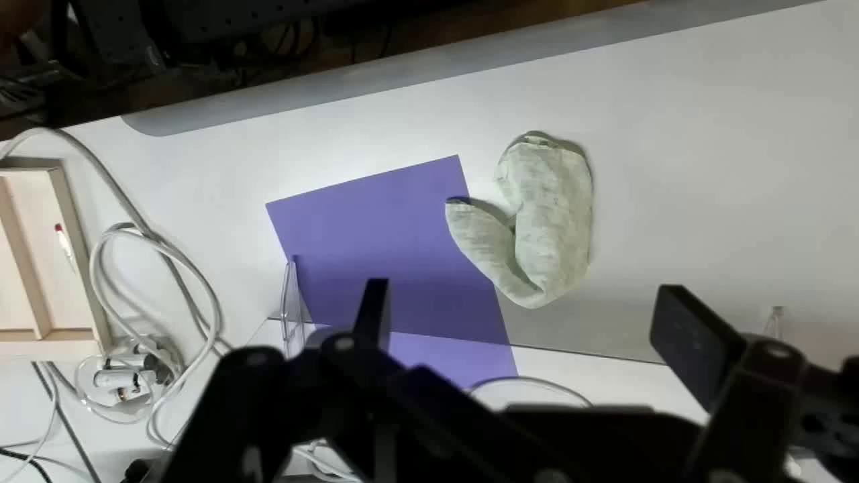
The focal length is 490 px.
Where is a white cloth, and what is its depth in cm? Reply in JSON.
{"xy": [529, 255], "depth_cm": 52.6}
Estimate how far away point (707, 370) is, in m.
0.131
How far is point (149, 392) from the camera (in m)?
0.723
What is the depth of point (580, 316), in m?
0.646
